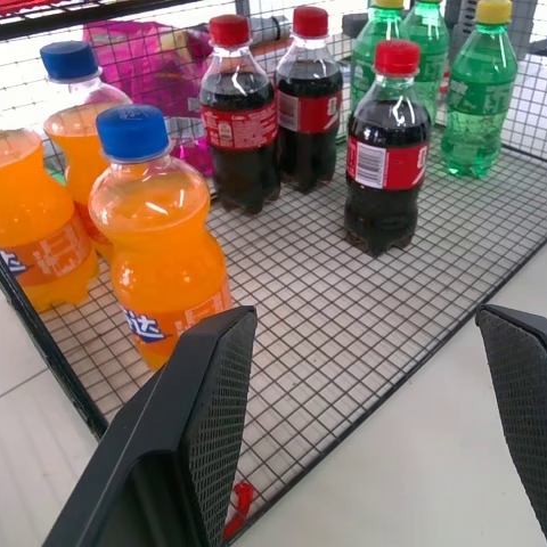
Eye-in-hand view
Tell me the width of the cola bottle near column 385, row 143 in the real world. Give it in inches.
Answer: ~2.3 in
Work out how long the cola bottle near column 385, row 143 is. Give it in inches.
Answer: ~6.3 in
